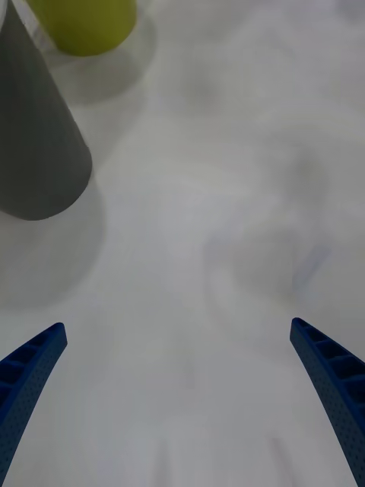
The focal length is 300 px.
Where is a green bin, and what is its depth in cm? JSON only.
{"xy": [83, 23], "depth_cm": 43.4}
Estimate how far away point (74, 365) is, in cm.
35.4
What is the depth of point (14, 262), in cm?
40.1
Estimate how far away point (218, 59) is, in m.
0.460
